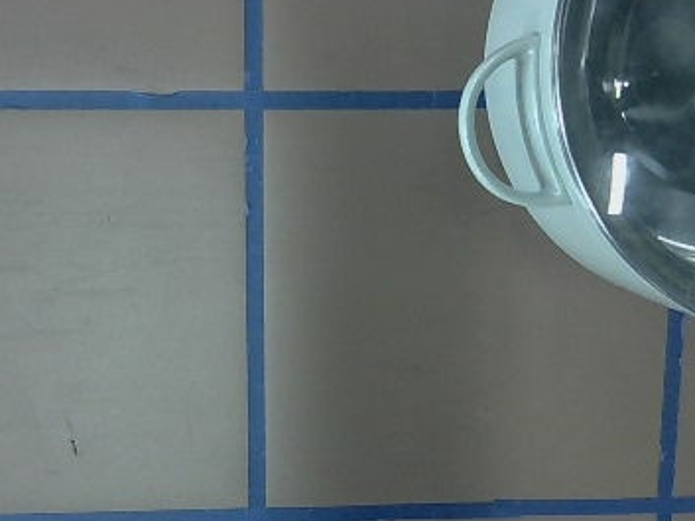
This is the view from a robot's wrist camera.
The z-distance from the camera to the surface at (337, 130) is 50 cm.
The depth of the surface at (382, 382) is 52 cm.
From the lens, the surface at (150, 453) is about 52 cm away.
